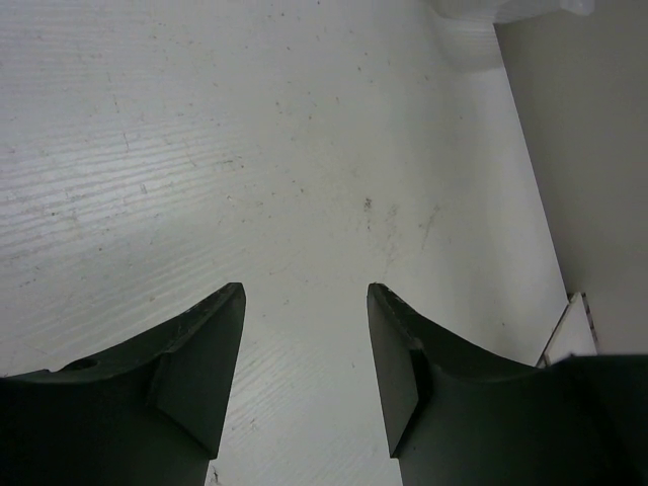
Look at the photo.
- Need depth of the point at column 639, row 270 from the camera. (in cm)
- 56.1 cm
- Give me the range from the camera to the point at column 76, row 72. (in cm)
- 17.0 cm
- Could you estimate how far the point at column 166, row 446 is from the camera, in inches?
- 3.1 in
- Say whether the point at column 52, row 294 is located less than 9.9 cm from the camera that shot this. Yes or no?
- No
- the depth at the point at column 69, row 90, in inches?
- 6.6 in
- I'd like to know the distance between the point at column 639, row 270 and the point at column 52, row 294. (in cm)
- 70.0 cm
